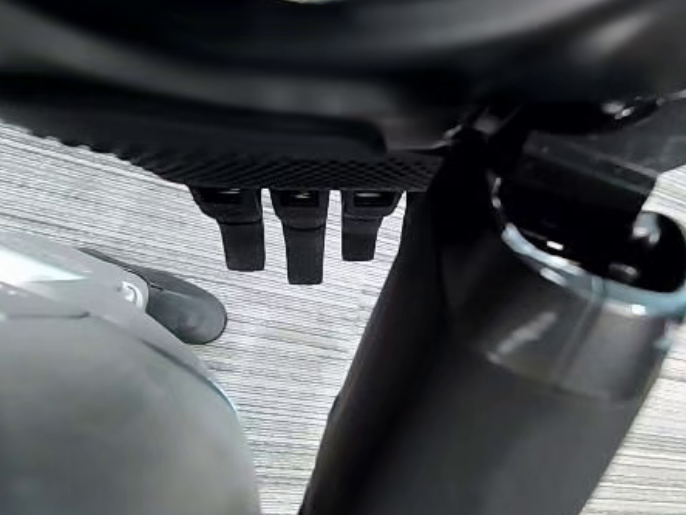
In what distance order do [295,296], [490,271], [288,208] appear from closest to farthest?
[490,271] → [288,208] → [295,296]

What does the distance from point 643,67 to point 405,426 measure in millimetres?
59

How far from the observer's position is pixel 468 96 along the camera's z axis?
0.060 m

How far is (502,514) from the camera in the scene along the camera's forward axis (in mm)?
71

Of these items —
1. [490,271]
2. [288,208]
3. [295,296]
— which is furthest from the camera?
[295,296]

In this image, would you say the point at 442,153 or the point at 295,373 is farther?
the point at 295,373

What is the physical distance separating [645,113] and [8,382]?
192 mm

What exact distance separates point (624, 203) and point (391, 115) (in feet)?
0.116

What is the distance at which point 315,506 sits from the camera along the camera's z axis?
0.091 m

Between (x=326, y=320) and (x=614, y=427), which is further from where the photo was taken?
(x=326, y=320)

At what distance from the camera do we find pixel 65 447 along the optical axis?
0.488ft

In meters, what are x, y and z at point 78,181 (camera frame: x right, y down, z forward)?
(-0.285, -0.082, 0.515)

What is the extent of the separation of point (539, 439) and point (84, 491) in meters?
0.133

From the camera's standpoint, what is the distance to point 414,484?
0.073 m

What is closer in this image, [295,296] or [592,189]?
[592,189]

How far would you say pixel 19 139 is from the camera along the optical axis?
500 mm

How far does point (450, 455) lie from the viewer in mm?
70

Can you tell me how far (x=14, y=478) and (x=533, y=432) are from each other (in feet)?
0.431

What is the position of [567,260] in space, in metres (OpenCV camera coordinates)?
(0.033, 0.000, 0.067)

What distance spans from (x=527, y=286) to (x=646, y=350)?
1.8 cm

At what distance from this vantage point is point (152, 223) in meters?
0.535

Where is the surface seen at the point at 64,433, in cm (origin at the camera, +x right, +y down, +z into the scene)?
(-8.8, 5.5, 15.3)

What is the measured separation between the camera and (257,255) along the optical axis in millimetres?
154
